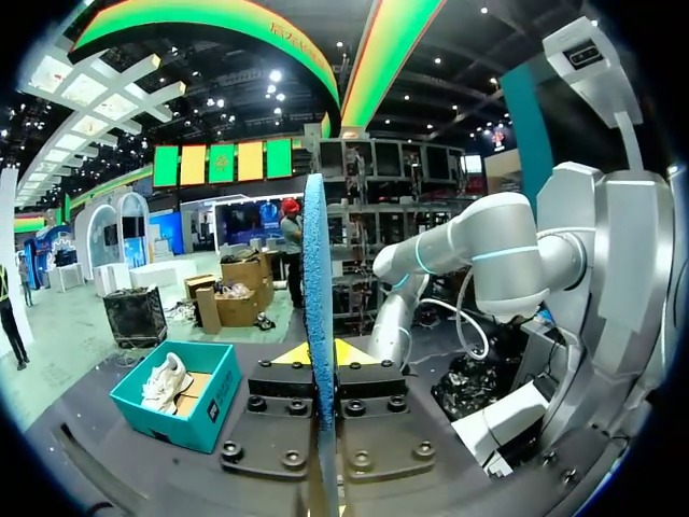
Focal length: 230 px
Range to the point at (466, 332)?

2.15 m.

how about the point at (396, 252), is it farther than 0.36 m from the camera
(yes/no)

Yes.

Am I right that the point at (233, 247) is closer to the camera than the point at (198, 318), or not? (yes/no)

No.

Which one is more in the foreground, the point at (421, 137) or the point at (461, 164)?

The point at (461, 164).

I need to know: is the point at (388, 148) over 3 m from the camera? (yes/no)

No.

